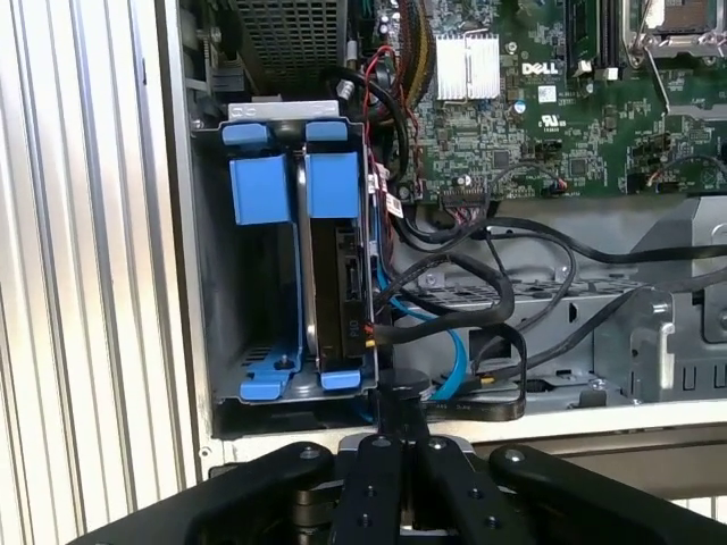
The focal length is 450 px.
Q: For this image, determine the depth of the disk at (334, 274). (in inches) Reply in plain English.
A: Roughly 7.6 in.
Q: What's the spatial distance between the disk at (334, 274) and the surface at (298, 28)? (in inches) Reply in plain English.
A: Estimated: 5.0 in.
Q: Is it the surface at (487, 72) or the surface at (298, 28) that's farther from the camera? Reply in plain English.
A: I'd go with the surface at (487, 72).
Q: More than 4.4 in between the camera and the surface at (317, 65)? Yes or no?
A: Yes.
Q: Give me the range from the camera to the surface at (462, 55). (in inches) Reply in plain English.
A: Approximately 12.2 in.
